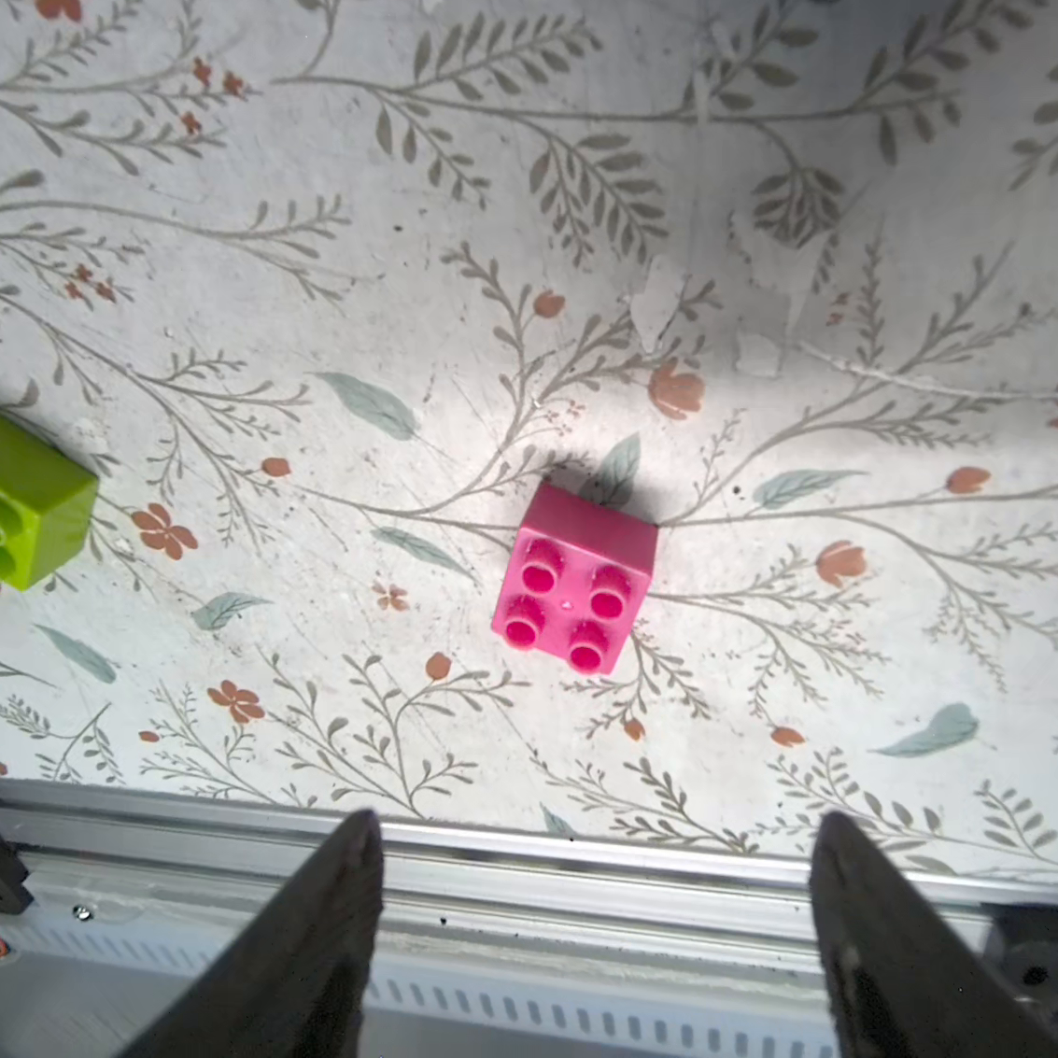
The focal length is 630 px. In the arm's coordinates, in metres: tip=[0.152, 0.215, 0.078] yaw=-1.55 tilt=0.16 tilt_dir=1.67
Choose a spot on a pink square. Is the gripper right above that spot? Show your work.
Pink square: at (585, 550)
Where the gripper would land: (649, 608)
Error right in the image ≈ -0.015 m
Error up in the image ≈ 0.012 m
Image right, in the arm's axes = (cos(yaw), sin(yaw)) = (cos(-1.55), sin(-1.55)) = (0.021, -1.000)
Image up, in the arm's axes = (-sin(yaw), cos(yaw)) = (1.000, 0.021)
Move = error right * image right + error up * image up = -0.015 * (0.021, -1.000) + 0.012 * (1.000, 0.021) = (0.012, 0.015) m
Target = tip + move = (0.152, 0.215) + (0.012, 0.015) = (0.164, 0.230) m
Distance to move = sqrt(0.012^2 + 0.015^2) = 0.019 m
Lined up (within 0.02 m)? 0.019 < 0.02, so yes
